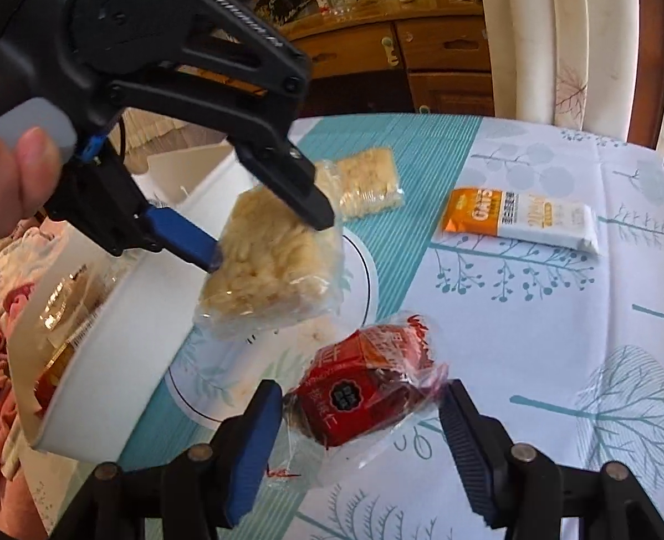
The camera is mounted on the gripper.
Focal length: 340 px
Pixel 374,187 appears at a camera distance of 10.8 in.
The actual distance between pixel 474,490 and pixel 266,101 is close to 5.3 in.
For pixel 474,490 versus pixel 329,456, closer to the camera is pixel 474,490.
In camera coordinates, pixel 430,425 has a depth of 6.8 in.
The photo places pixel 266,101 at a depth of 4.1 in.
